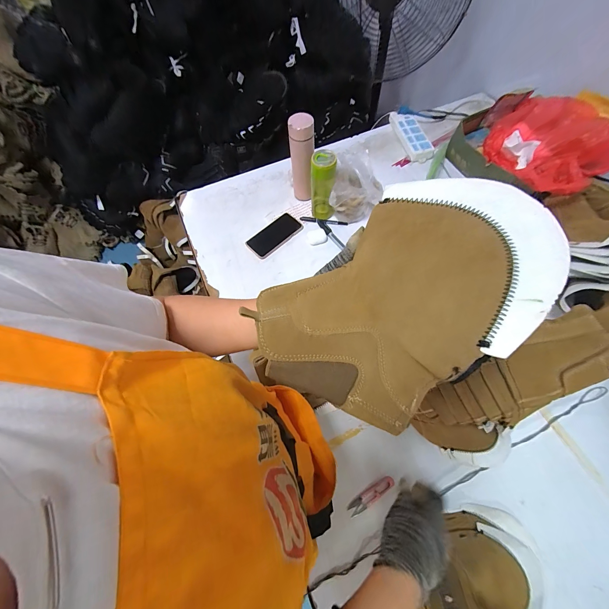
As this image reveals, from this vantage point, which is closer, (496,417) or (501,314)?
(501,314)

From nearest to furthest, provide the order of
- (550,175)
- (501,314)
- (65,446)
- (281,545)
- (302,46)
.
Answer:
(65,446)
(501,314)
(281,545)
(550,175)
(302,46)

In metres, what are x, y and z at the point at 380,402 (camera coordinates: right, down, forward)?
(0.064, 0.082, 0.236)

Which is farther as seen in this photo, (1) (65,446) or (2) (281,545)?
(2) (281,545)

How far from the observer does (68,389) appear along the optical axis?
0.563ft

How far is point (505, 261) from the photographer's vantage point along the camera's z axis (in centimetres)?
22.0

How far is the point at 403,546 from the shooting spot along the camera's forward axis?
326mm

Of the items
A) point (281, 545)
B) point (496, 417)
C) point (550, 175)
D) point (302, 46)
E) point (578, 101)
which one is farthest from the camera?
point (302, 46)

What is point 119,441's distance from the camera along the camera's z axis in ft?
0.572

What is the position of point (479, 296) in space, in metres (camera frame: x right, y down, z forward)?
(0.134, -0.006, 0.214)

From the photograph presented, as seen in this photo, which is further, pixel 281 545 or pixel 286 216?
pixel 286 216

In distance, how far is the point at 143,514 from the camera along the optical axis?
0.166 metres

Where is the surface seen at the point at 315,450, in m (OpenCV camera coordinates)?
(0.017, 0.232, 0.447)

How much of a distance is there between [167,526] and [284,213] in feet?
2.676

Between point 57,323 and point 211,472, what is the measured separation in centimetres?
15.3

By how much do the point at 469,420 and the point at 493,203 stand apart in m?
0.333

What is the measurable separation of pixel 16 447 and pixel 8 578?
2.07 inches

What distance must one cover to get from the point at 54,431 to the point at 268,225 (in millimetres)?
770

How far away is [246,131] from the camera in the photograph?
1.555 m

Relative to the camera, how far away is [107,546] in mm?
146

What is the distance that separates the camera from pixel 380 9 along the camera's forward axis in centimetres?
103.2

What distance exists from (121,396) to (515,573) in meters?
0.673

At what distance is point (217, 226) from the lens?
862 mm
